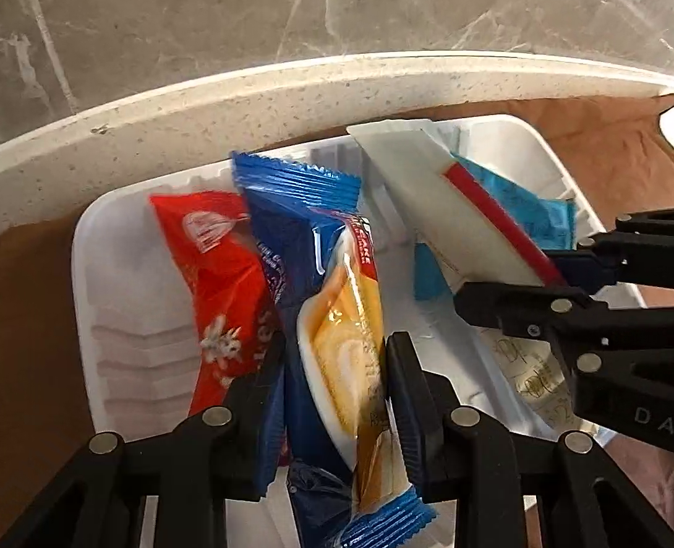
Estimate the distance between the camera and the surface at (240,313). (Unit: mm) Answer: 130 mm
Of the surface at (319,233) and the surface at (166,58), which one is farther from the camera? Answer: The surface at (166,58)
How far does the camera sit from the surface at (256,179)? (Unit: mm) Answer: 113 mm
